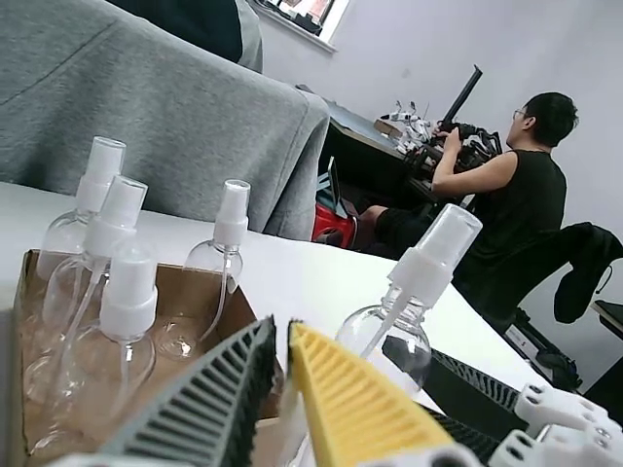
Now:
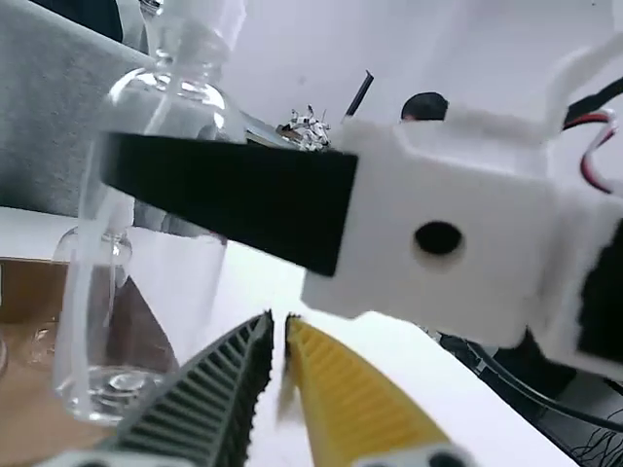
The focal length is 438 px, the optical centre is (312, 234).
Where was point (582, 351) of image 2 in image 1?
on the gripper
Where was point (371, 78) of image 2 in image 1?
[479, 73]
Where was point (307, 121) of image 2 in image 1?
[408, 117]
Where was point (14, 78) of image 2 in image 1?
[155, 102]
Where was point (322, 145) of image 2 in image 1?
[422, 143]
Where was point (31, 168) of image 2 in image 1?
[164, 177]
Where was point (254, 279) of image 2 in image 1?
[346, 285]
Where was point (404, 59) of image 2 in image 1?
[518, 51]
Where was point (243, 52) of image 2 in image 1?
[348, 48]
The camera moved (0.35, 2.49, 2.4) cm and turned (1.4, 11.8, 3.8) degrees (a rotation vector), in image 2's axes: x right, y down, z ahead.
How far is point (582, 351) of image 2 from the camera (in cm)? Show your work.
Same point in image 1: it moves with the camera, so can't triangulate
Depth by eye ≈ 8.1 cm
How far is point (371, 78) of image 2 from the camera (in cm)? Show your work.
Same point in image 1: (479, 73)
Lens distortion: small
Without the rotation = (479, 73) rotated by (-1.4, -11.8, -3.8) degrees = (371, 86)
Parallax in y = 86 − 78 = 8 px, too small to triangulate
Depth by eye ≈ 179.0 cm
